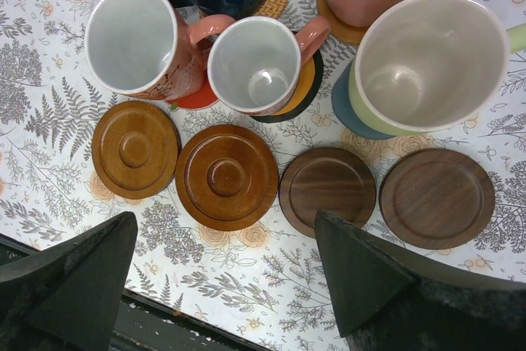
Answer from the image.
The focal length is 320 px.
What lateral offset separates the pink mug at [147, 61] from the gripper's fingertips in meters?

0.077 metres to the left.

What lateral offset separates the pale green mug at [429, 71] from the gripper's fingertips in meters?

0.164 metres to the right.

Report the distance the pink mug at [147, 61] lies ahead of the fingertips along the gripper's heading. Give it in meters.

0.203 metres.

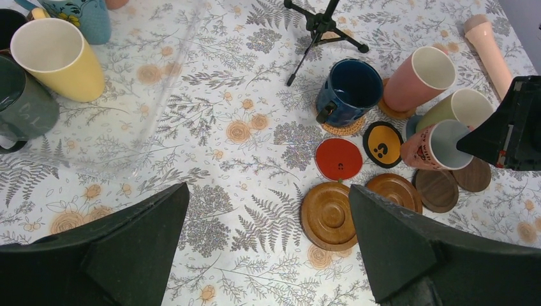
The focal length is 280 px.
What lateral offset separates the black cup at [29, 106] from the gripper's fingertips in meters?

0.309 metres to the left.

What lateral offset separates the light blue cup at [85, 13] from the gripper's fingertips in meters?

0.269 metres to the left.

Report the distance the black cup at [29, 106] lies ahead of the fingertips along the gripper's heading. Give it in meters.

0.190 metres.

